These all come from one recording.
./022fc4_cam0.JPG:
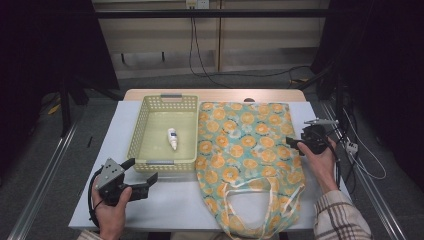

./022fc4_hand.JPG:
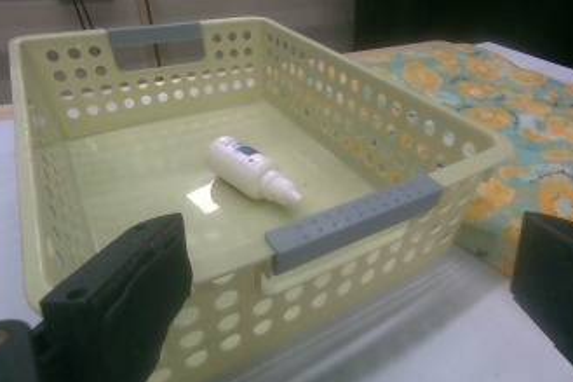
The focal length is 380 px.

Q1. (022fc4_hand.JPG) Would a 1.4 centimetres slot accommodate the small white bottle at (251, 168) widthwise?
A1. no

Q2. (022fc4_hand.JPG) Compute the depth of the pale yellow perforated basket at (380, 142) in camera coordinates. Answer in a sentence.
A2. The pale yellow perforated basket at (380, 142) lies at roughly 27.2 centimetres from the camera.

